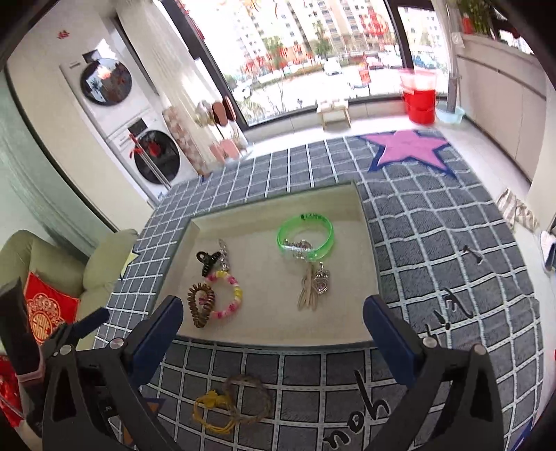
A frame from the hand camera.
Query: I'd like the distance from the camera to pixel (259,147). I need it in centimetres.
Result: Approximately 189 cm
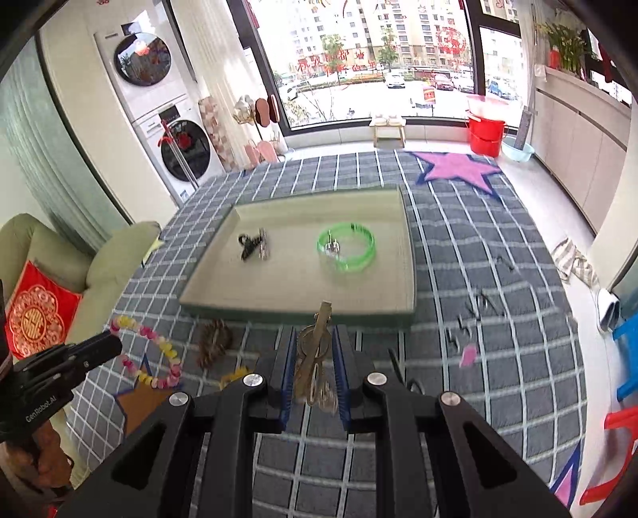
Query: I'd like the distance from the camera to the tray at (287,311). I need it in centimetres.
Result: Approximately 24 cm
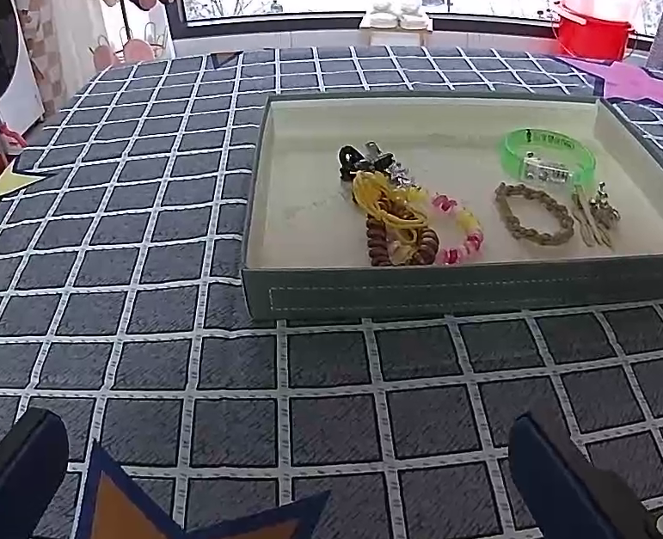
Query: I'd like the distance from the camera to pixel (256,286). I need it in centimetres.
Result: Approximately 25 cm
